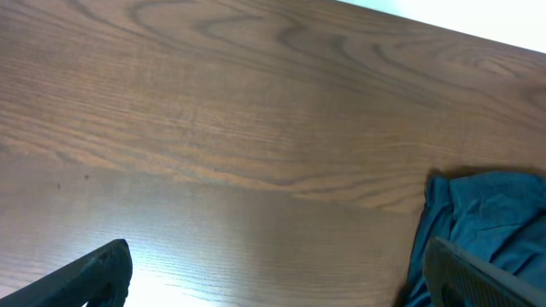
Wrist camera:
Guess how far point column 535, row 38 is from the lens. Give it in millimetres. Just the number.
545
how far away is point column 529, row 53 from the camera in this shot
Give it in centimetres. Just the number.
57.5
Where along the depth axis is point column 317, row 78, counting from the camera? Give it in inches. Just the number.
19.7
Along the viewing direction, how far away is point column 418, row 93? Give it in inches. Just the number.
20.7
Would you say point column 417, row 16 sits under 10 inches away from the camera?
No.
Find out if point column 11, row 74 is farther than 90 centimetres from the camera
No.
